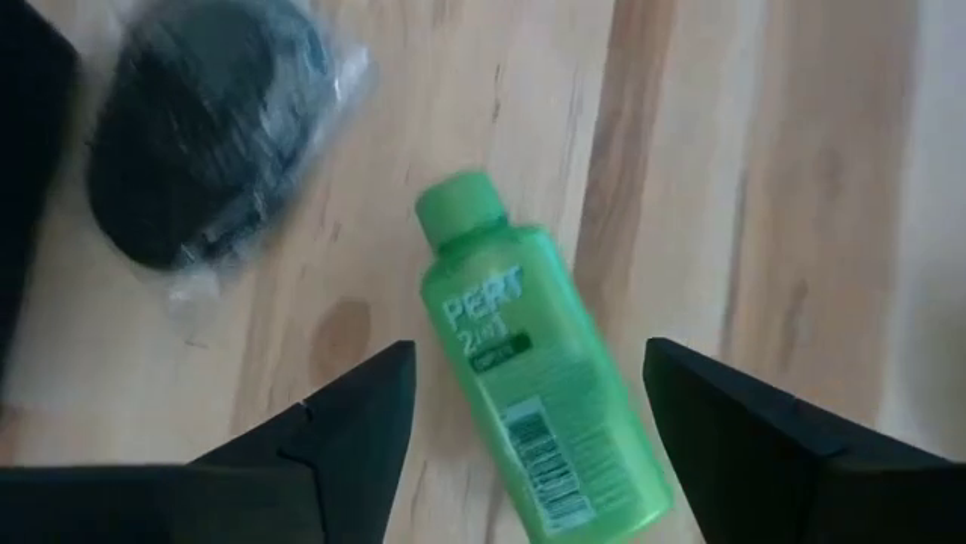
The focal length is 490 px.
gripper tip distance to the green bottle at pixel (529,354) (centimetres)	0.7
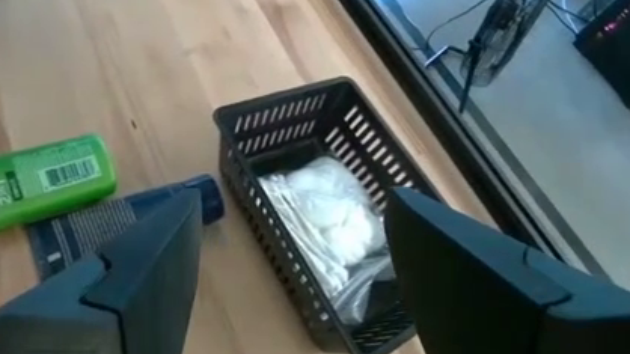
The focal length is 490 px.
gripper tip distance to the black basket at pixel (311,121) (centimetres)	23.7
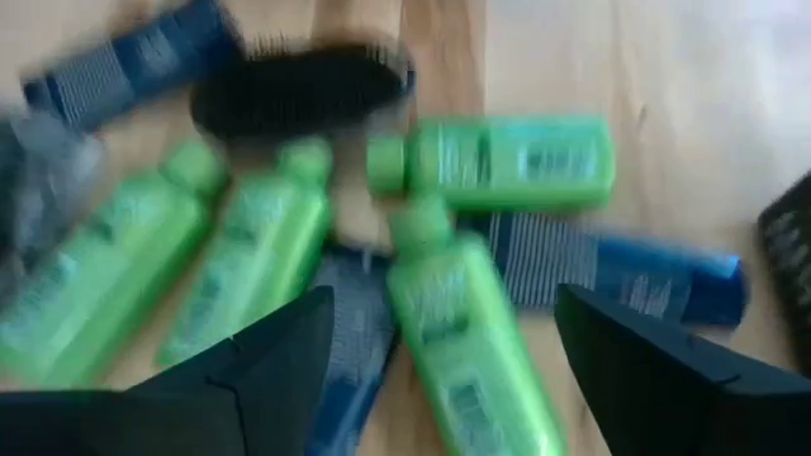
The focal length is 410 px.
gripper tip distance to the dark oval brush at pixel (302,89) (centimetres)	12.8
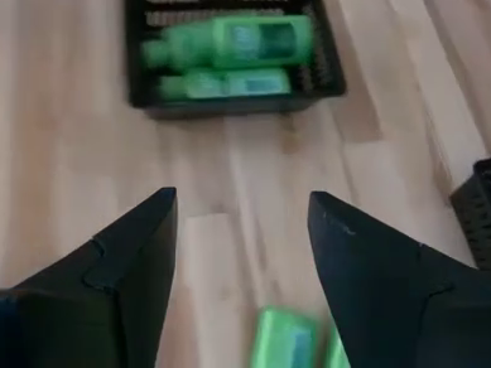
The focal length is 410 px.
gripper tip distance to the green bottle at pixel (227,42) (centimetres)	22.8
